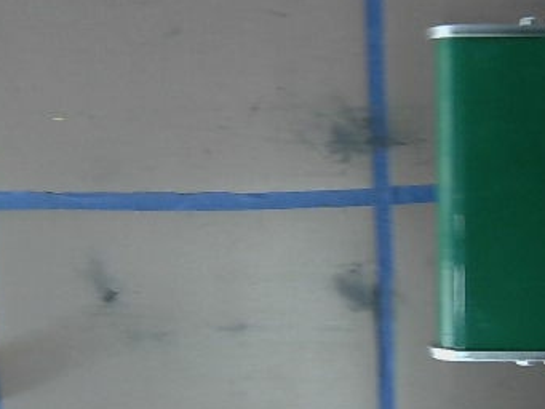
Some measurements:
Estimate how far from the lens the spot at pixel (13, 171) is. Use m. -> About 0.455 m.
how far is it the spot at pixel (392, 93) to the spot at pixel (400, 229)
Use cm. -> About 7.7 cm.
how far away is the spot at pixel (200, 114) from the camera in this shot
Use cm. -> About 43.5 cm.
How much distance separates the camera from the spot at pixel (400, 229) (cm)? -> About 42.0 cm.
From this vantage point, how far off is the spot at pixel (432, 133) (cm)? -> About 41.4 cm.
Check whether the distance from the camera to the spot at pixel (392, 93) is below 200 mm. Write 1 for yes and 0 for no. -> 0
